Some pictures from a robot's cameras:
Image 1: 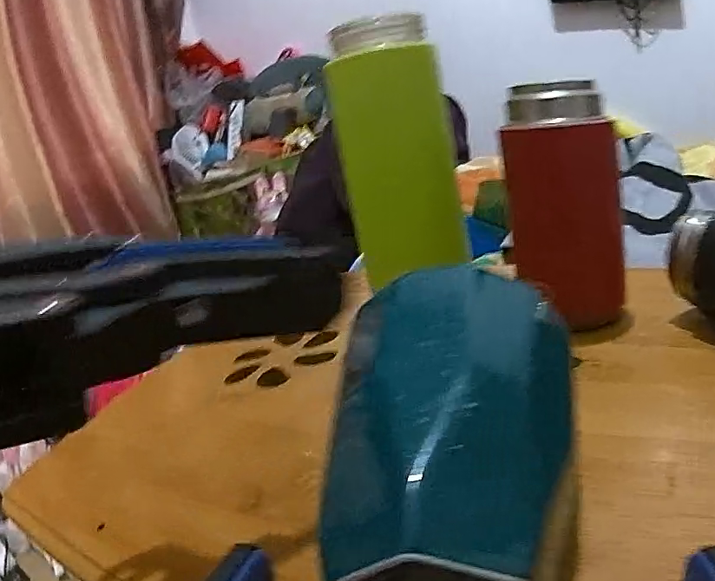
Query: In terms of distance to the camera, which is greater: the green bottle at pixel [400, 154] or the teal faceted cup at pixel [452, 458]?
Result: the green bottle
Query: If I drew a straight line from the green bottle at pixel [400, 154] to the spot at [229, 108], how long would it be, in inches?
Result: 77.7 inches
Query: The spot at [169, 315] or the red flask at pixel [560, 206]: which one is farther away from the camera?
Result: the red flask at pixel [560, 206]
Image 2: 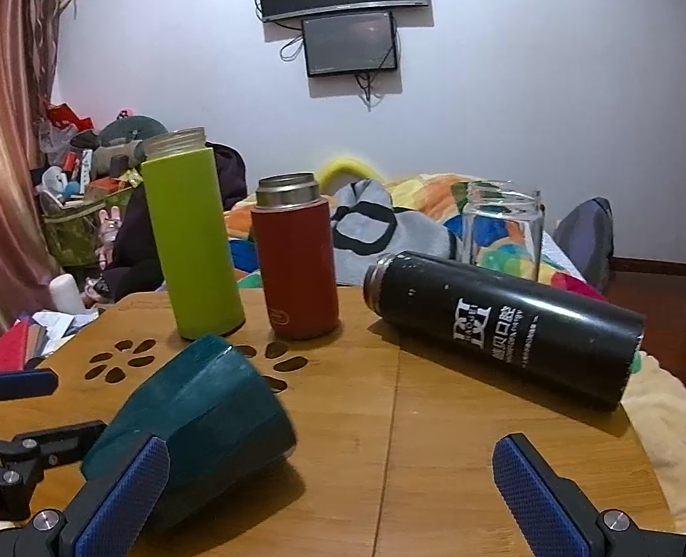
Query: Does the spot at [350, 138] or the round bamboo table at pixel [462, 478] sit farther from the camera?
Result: the spot at [350, 138]
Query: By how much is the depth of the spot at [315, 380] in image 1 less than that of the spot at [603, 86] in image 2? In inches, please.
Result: 43.9 inches
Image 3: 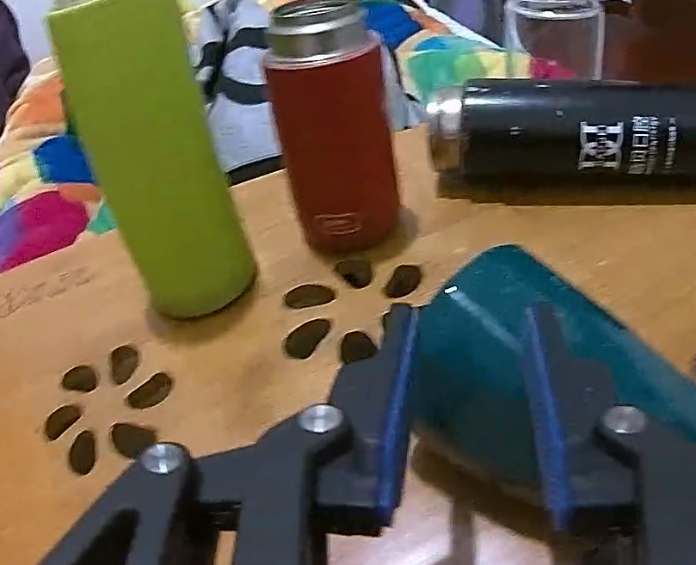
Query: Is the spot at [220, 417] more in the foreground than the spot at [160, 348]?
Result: yes
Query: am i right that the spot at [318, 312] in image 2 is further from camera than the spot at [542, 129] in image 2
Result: no
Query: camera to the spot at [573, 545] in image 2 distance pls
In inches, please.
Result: 2.2 inches
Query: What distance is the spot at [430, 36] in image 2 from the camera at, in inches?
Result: 58.1 inches
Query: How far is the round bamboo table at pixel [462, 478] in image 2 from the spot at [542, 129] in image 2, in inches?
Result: 72.7 inches
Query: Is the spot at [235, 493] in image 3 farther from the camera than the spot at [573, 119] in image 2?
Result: no
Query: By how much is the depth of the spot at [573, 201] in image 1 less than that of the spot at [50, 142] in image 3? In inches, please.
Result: 16.3 inches
